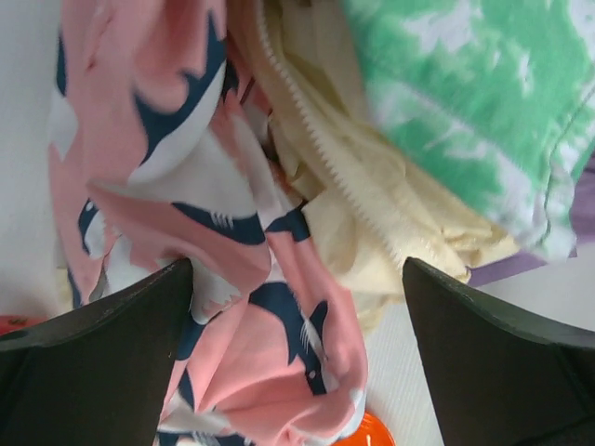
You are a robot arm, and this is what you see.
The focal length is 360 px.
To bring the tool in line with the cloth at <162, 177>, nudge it left.
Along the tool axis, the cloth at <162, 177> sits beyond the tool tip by 18 millimeters.
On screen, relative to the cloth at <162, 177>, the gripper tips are lower.
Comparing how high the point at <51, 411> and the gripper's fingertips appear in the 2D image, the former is lower.
